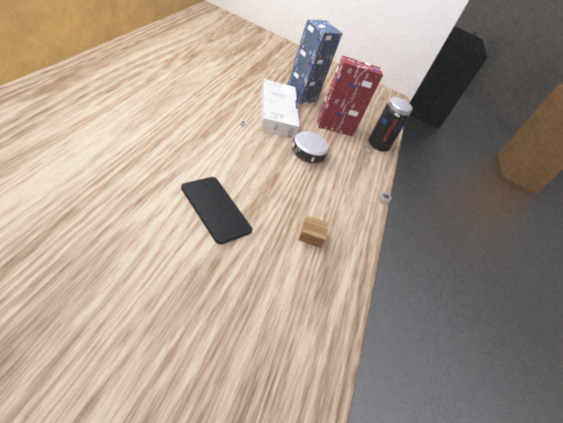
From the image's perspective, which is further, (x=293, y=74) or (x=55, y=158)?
(x=293, y=74)

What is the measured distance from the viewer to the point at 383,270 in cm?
151.3

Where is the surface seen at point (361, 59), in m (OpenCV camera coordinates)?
(0.282, -0.528, 1.236)

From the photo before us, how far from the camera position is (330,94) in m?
0.891

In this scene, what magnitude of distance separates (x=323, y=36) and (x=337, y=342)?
0.703 metres

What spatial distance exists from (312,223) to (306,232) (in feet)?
0.091

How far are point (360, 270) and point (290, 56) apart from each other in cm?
82.7

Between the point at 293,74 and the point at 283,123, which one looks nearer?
the point at 283,123

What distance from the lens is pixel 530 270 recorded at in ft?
5.826

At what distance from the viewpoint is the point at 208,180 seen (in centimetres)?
70.8

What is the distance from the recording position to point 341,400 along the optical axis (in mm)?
501

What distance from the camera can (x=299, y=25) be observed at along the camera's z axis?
4.074ft

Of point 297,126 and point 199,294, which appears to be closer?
point 199,294

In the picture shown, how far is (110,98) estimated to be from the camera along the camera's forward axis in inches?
31.76

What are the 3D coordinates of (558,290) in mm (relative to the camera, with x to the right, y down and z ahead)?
(1425, 407, 1728)

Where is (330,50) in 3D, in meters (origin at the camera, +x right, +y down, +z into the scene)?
(0.127, -0.413, 0.922)

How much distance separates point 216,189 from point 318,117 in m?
0.405

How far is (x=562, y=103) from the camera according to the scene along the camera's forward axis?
2.016 metres

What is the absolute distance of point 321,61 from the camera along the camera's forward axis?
0.932 m

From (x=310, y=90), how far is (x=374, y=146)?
23.5 centimetres

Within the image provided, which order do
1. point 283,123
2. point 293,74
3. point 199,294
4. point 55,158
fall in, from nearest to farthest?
point 199,294 → point 55,158 → point 283,123 → point 293,74

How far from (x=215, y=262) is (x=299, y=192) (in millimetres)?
251

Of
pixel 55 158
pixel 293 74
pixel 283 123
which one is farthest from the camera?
pixel 293 74
